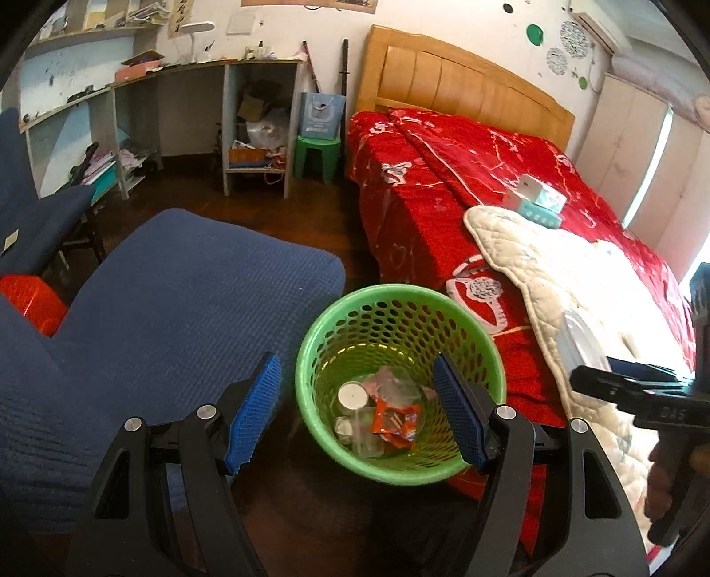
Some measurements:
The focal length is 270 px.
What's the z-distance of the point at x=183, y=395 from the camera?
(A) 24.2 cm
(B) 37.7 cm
(A)
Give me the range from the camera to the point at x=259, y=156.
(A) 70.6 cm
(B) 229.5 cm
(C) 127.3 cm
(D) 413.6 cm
(C)
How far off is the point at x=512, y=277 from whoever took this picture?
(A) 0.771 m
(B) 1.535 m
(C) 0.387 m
(C)
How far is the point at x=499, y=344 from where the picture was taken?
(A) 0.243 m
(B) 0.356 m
(B)
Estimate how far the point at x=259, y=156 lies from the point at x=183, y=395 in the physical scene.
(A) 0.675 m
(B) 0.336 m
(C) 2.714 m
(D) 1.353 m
(D)
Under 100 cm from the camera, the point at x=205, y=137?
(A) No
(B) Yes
(A)
